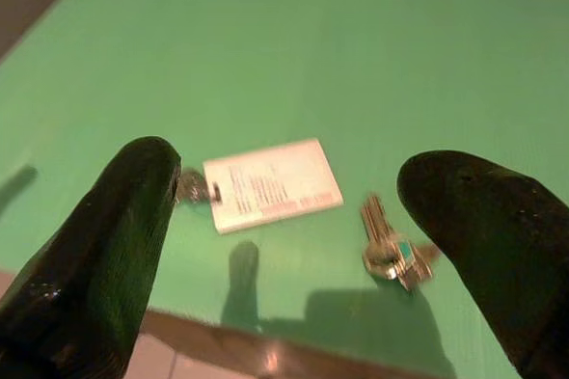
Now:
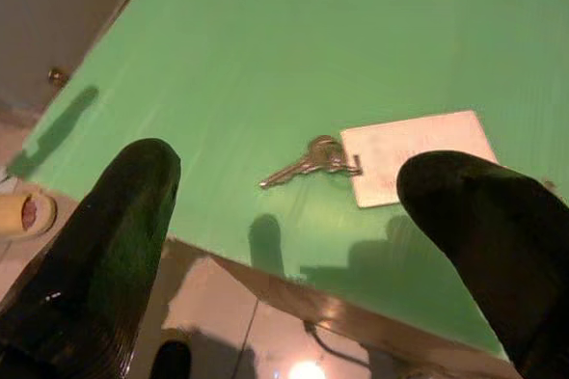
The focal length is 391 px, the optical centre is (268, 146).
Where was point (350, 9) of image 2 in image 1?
[219, 56]
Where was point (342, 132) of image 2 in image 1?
[204, 164]
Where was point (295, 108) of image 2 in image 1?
hidden
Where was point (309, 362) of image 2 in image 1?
out of view
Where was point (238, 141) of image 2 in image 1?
hidden
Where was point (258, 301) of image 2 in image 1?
[176, 354]
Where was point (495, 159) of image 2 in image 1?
[333, 180]
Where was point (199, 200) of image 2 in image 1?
hidden
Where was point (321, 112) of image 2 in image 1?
[188, 149]
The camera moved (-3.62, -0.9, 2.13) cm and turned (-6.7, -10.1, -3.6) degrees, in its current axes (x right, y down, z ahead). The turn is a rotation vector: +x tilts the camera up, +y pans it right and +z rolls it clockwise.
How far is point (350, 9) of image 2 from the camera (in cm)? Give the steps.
Match in image 1: (219, 56)
Lens distortion: small
With the camera's turn undone = (219, 56) rotated by (6.7, 10.1, 3.6) degrees = (295, 6)
Shift in x = 295 - 350 = -55 px
Pixels from centre = 295 - 268 = 27 px
Depth = (focal length · move right - pixels from centre · move ahead) / shift = (391 · (-3.62) - 27 · 2.13) / (-55) = (-1415.42 - 57.51) / (-55) = -1472.93 / (-55) = 26.8 cm
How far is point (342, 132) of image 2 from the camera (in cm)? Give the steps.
Match in image 1: (204, 164)
Lens distortion: small
With the camera's turn undone = (204, 164) rotated by (6.7, 10.1, 3.6) degrees = (274, 116)
Shift in x = 274 - 342 = -68 px
Pixels from centre = 274 - 268 = 6 px
Depth = (focal length · move right - pixels from centre · move ahead) / shift = (391 · (-3.62) - 6 · 2.13) / (-68) = (-1415.42 - 12.78) / (-68) = -1428.2 / (-68) = 21.0 cm
